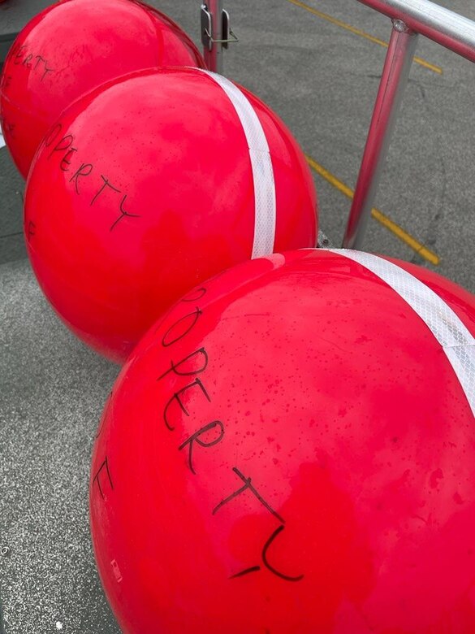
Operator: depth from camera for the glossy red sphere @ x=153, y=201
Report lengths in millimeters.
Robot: About 1831 mm from the camera.
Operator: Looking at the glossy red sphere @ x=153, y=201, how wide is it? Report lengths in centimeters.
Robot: I'd say 57.6 cm.
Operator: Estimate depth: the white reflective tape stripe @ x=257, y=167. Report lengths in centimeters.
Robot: Its depth is about 187.5 cm.
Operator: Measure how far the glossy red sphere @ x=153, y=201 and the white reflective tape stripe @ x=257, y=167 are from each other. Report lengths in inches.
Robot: About 8.6 in apart.
